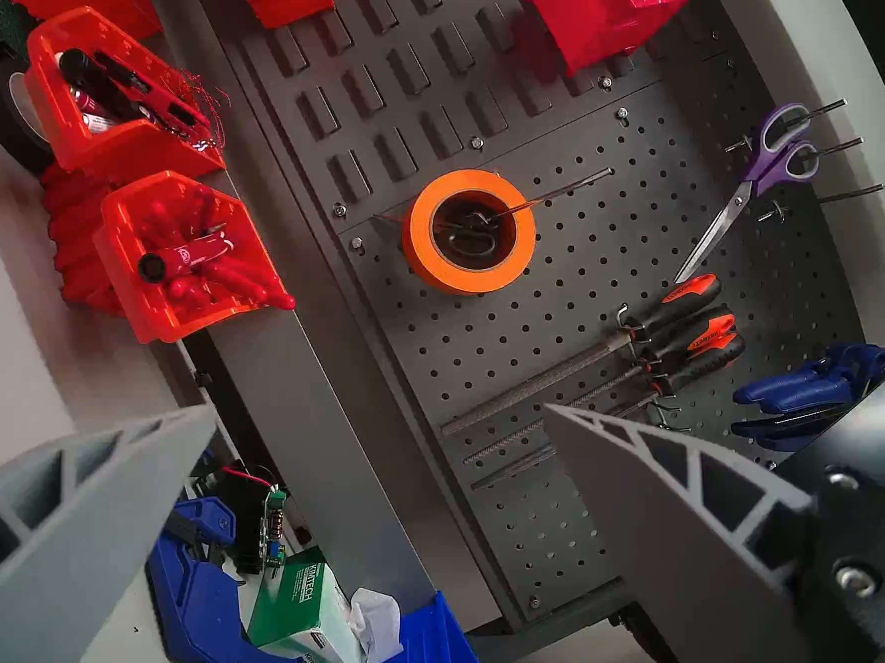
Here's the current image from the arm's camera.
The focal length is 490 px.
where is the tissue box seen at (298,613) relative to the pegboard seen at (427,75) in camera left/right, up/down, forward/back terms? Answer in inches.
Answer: 5 in to the left, 20 in down, 4 in back
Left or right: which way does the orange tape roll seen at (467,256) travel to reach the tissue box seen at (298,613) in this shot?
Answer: left
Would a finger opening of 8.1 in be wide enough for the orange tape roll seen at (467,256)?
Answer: yes
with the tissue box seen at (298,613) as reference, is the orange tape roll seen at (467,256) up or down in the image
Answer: up
